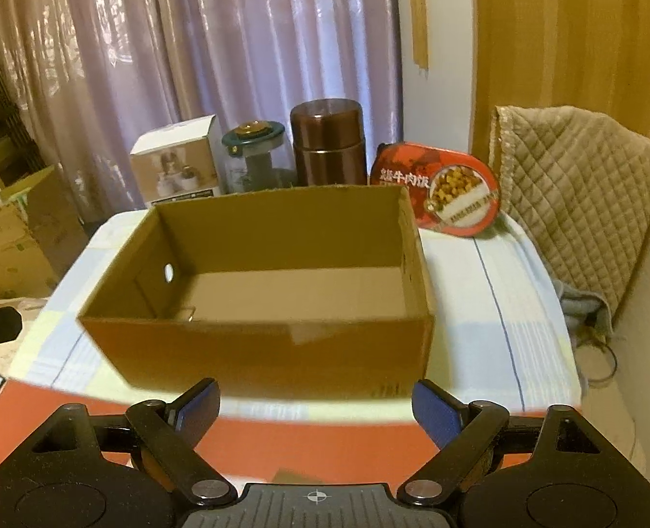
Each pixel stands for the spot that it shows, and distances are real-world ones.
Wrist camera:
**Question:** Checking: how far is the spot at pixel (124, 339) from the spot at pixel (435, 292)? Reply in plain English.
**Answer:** Approximately 36.7 centimeters.

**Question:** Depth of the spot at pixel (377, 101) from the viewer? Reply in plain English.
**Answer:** Looks like 132.5 centimeters.

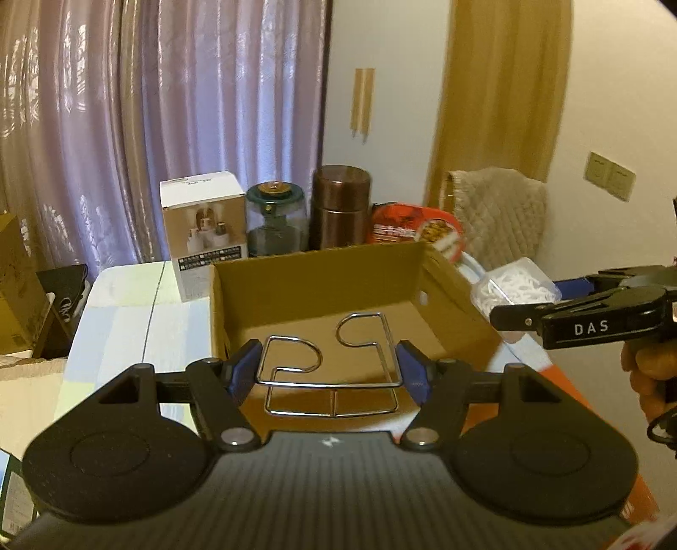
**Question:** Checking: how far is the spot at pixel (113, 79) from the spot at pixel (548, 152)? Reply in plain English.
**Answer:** Approximately 159.4 centimeters.

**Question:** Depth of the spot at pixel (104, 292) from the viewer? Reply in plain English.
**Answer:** Looks like 49.5 centimeters.

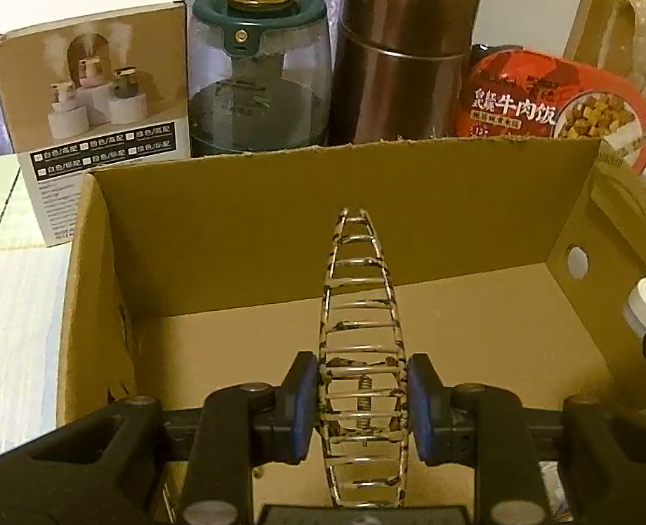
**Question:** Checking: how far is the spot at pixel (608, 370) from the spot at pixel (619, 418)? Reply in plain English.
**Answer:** Approximately 30.2 centimeters.

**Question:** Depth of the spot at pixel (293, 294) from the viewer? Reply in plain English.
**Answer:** Looks like 35.7 centimeters.

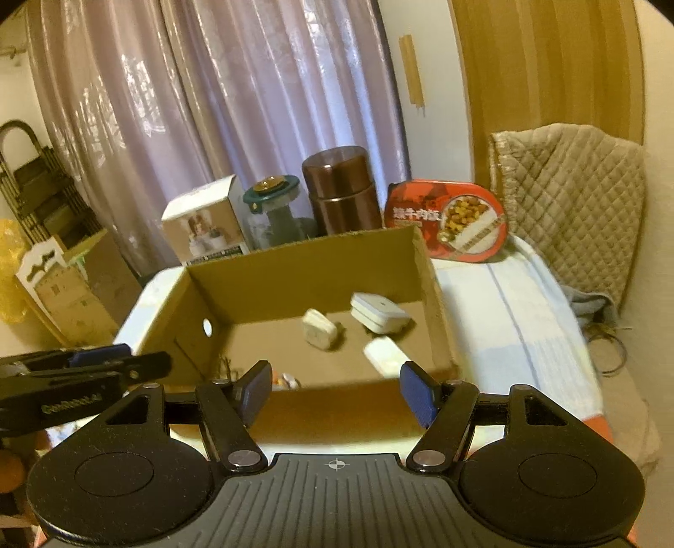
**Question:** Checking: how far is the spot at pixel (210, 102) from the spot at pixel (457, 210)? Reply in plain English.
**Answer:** Approximately 119.3 centimeters.

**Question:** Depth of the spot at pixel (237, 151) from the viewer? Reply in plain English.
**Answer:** Looks like 126.7 centimeters.

